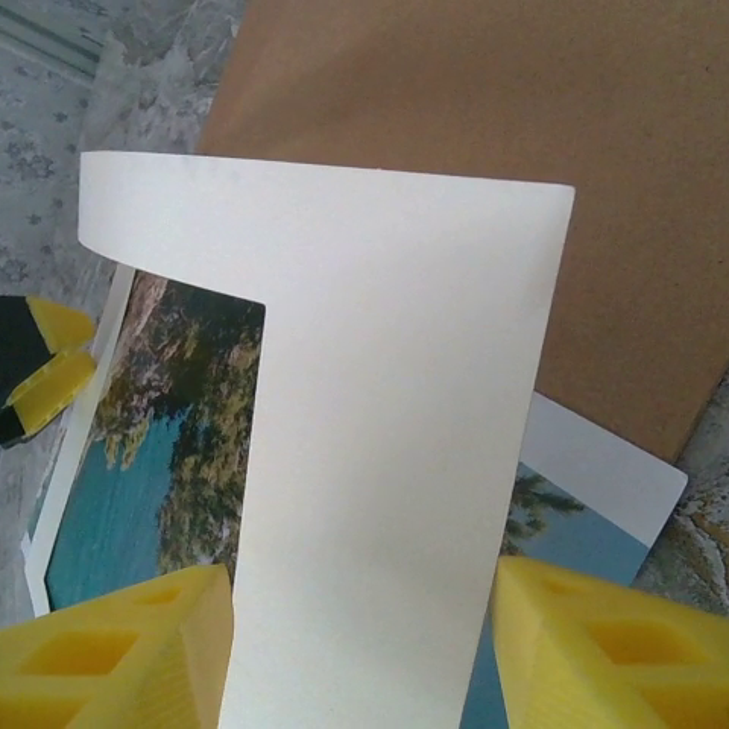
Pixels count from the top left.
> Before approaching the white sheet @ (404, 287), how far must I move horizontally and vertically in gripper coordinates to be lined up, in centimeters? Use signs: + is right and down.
(+0.7, -4.4)
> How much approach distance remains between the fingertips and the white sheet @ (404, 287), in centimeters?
1.7
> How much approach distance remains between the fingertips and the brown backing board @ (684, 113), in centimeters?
7.0
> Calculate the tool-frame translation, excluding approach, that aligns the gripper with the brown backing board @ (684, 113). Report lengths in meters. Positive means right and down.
(+0.071, -0.067)
